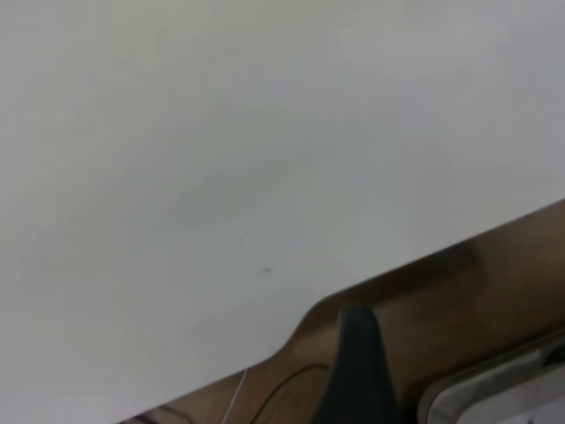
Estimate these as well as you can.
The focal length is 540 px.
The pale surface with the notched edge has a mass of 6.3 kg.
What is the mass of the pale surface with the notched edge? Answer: Its mass is 6.3 kg.
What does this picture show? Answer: A blurry close view of a plain whitish surface with a notch in its edge, and a brown area below it with a dark upright shape, thin cords and part of a silvery-grey object.
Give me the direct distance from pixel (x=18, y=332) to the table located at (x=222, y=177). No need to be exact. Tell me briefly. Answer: 18 cm or so.
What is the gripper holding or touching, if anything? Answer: No object can be seen being held or touched by a gripper.
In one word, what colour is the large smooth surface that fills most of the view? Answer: White
